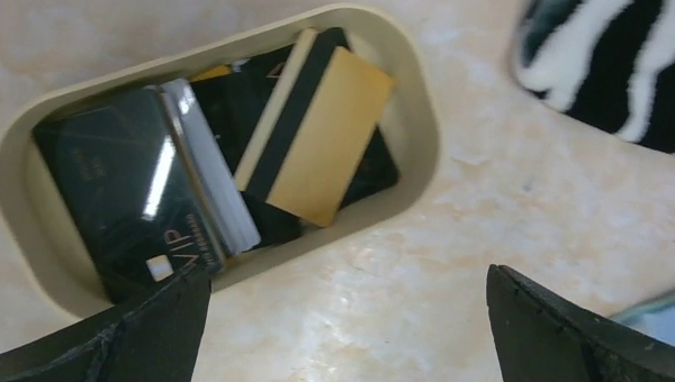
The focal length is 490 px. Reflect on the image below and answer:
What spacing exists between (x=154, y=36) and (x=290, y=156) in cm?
8.6

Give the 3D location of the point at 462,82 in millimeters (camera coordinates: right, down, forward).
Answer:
(72, -62, 281)

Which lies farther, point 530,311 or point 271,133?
point 271,133

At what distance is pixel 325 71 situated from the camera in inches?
9.51

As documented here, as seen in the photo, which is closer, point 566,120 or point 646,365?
point 646,365

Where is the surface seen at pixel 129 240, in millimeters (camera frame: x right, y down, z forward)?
(-92, 22, 215)

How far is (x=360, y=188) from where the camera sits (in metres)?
0.256

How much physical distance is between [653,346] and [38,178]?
0.736 ft

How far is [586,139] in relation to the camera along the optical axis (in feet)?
1.017

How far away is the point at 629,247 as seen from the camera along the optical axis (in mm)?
329

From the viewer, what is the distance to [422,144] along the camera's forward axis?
249 millimetres

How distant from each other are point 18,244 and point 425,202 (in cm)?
19.9

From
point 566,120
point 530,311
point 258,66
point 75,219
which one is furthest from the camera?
point 566,120

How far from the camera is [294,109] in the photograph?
239mm

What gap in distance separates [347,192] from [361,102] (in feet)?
0.153

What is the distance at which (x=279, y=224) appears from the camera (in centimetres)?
24.6

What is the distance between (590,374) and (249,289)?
198 millimetres

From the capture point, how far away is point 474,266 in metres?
0.295

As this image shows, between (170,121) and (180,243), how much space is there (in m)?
0.054

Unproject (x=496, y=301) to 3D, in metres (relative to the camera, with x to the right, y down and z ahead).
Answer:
(0.045, 0.031, 0.135)

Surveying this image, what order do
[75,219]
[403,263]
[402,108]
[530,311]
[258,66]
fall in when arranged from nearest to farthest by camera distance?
[530,311], [75,219], [258,66], [402,108], [403,263]

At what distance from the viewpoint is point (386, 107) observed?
0.265 metres

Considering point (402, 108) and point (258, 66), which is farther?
point (402, 108)
